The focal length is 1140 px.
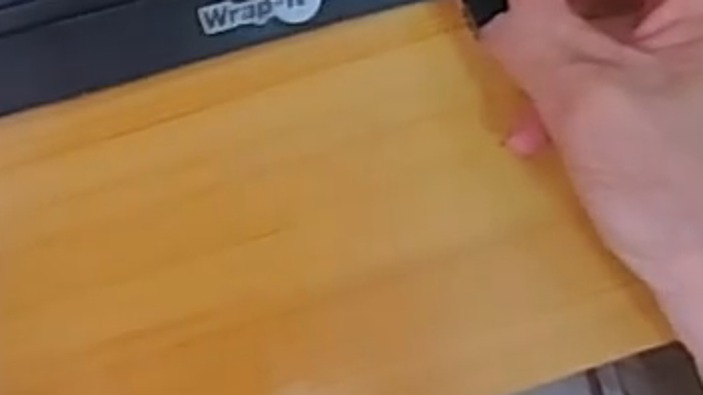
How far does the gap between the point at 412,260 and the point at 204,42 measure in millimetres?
80

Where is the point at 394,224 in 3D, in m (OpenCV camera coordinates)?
(0.011, 0.007, 0.303)

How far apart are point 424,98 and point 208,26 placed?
0.060 metres

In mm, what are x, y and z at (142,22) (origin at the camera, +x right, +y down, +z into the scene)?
(-50, -42, 271)

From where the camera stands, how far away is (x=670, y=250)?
25.5cm

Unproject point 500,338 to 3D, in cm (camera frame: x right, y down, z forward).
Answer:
(3.8, 3.6, 30.8)

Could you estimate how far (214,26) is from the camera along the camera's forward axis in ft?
0.905

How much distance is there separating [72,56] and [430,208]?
0.100 meters

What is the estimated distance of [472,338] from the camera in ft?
1.010

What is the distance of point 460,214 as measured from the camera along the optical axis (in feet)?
0.995

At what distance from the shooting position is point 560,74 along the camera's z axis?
25.2cm

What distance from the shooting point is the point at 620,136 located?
0.250 metres

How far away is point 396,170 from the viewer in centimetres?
30.1

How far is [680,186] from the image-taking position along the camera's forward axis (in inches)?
9.85

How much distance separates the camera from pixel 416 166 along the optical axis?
0.301 meters
